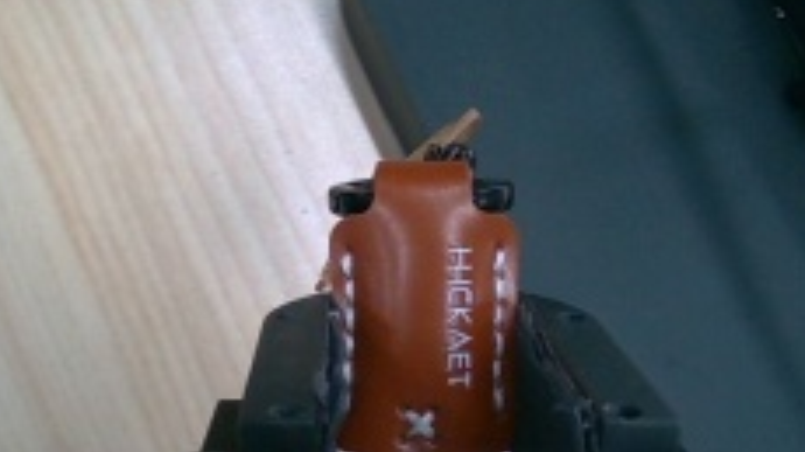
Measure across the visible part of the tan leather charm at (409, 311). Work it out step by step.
True size ~ 2.1 cm
Edges: (341, 311), (512, 311)
Size in the image = 512 - 341 = 171 px
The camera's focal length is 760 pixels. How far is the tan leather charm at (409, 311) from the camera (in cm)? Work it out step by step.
Distance = focal length * true size / size in the image = 760 * 2.1 / 171 = 9.3 cm
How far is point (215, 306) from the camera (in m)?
0.238
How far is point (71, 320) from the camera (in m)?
0.234
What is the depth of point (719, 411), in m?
0.247
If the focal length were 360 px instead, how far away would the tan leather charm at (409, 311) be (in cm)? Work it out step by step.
Distance = focal length * true size / size in the image = 360 * 2.1 / 171 = 4.4 cm
